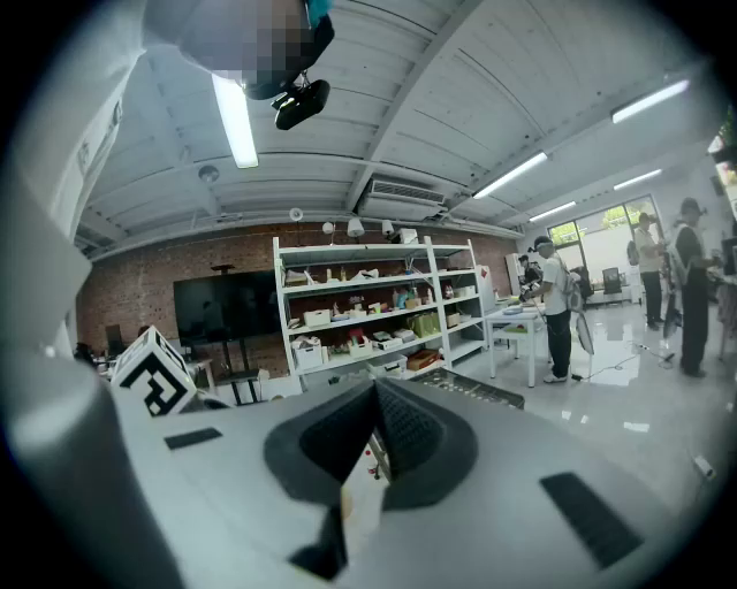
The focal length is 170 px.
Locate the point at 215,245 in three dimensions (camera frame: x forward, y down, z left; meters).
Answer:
(1.892, -0.660, 2.213)

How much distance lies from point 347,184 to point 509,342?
3.724 meters

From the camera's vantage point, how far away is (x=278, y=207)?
2401 millimetres

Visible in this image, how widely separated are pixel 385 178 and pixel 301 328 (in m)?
2.277

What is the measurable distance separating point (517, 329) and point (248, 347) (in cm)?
329.4

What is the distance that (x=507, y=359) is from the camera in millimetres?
2165

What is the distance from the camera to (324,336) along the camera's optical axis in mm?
2277

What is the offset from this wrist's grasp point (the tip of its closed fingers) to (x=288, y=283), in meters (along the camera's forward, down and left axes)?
(1.638, -0.152, 0.911)

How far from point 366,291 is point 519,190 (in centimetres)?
370.1

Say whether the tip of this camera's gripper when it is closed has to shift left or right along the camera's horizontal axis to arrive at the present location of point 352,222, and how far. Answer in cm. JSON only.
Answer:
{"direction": "left", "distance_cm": 26.0}

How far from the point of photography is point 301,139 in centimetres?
136.4

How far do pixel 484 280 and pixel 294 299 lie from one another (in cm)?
320.5

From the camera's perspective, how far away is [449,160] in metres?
1.947

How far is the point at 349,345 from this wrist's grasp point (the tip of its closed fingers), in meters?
1.937

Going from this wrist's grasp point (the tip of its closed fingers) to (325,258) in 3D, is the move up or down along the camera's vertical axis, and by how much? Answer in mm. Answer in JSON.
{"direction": "up", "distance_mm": 497}

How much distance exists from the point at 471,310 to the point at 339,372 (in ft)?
8.265

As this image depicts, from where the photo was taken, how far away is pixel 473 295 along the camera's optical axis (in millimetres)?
2692

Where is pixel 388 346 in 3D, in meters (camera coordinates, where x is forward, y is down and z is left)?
(1.943, 0.621, -0.161)

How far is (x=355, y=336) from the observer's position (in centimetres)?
198.9

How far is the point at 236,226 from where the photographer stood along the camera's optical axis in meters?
1.936

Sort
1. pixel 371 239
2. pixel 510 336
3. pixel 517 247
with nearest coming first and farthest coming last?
pixel 510 336 < pixel 371 239 < pixel 517 247

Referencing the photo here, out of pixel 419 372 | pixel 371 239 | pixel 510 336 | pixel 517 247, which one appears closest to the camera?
pixel 510 336

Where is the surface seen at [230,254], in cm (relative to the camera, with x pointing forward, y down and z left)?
(197.4, -52.4, 197.8)

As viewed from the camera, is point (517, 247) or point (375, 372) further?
point (517, 247)

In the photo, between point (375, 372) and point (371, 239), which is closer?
point (375, 372)

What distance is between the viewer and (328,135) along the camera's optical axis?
1392mm

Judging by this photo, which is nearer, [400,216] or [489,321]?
[489,321]
